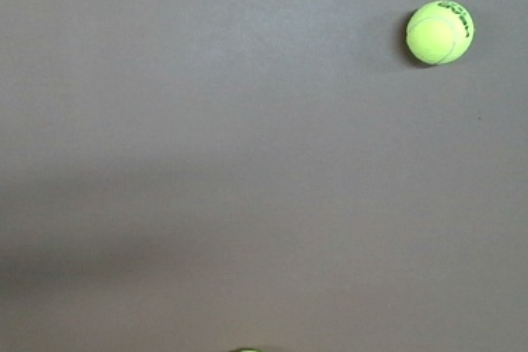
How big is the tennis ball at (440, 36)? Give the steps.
Physical span: about 6.6 cm
Edges: (440, 0), (440, 63)
Span in the image = 63 - 0 = 63 px
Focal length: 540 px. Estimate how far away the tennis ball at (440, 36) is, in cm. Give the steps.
Distance = focal length * physical span / span in the image = 540 * 6.6 / 63 = 56.6 cm
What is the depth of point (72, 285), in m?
0.672
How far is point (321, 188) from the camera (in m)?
0.647
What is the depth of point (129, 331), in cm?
68.1
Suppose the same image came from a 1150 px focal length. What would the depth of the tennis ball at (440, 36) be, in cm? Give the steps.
Distance = focal length * physical span / span in the image = 1150 * 6.6 / 63 = 120.5 cm
